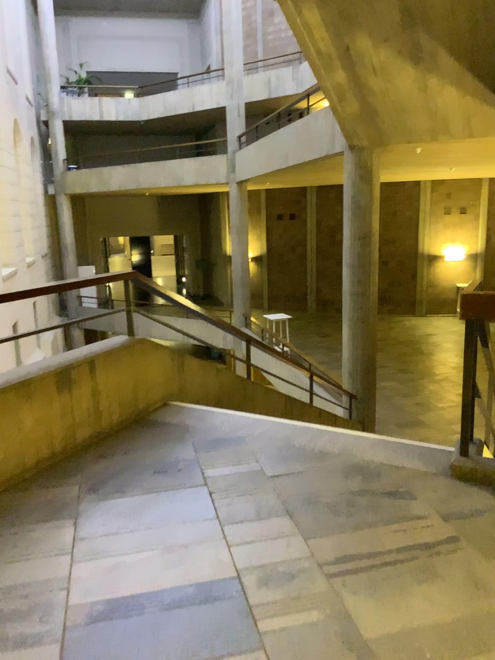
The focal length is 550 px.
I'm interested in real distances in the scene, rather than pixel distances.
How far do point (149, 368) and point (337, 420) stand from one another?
4.25ft

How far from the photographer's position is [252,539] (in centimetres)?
224

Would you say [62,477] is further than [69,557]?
Yes

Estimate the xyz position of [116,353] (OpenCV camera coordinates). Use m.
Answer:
(-0.82, 0.19, 3.44)

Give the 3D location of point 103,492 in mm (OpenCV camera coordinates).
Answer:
(-688, 814, 2633)

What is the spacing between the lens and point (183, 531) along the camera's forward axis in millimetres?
2301

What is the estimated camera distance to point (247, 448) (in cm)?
311

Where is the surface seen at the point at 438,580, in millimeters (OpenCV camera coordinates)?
(685, 918, 1958)

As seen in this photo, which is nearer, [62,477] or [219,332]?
[62,477]

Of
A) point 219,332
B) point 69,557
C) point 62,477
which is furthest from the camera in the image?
point 219,332

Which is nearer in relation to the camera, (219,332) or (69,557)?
(69,557)

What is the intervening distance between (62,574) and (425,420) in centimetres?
222

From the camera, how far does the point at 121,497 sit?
8.48ft

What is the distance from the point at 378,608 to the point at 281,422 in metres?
1.69

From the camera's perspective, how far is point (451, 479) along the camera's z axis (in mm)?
2678

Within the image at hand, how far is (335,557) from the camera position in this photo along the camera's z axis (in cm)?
209

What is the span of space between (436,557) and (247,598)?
74 cm

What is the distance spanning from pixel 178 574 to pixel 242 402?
204 cm

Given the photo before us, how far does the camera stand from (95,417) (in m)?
3.26

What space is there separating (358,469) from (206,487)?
0.78 metres

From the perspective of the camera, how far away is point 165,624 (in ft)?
5.85

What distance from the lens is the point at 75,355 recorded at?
3146 millimetres

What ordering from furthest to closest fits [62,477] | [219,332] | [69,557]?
[219,332], [62,477], [69,557]
